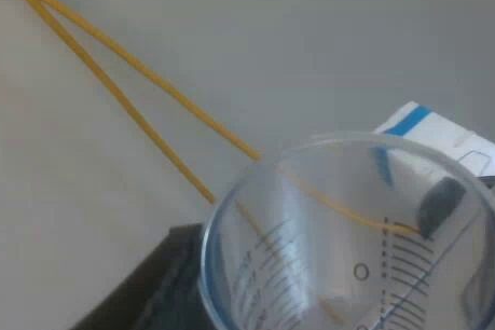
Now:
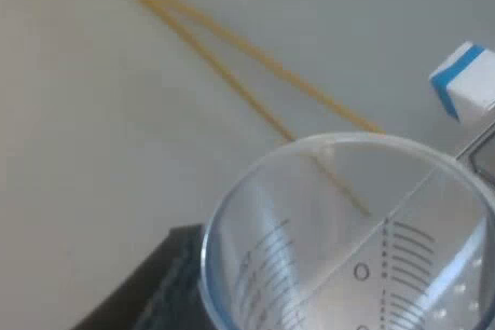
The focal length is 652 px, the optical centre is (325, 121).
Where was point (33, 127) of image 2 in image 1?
out of view
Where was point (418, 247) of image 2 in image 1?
moved
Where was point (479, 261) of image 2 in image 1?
moved
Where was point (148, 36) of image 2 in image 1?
[43, 55]
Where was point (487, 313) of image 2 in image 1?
on the gripper
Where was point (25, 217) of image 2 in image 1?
out of view
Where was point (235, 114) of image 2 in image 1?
[139, 156]
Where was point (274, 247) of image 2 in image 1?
moved
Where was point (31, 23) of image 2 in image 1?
out of view
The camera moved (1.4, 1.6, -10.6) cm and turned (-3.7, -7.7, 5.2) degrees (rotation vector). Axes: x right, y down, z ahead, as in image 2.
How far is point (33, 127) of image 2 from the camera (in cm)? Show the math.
In image 1: out of view, so can't triangulate
Estimated depth: about 88.9 cm
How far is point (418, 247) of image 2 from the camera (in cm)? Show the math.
In image 1: it moved, so can't triangulate
Estimated depth: about 13.3 cm
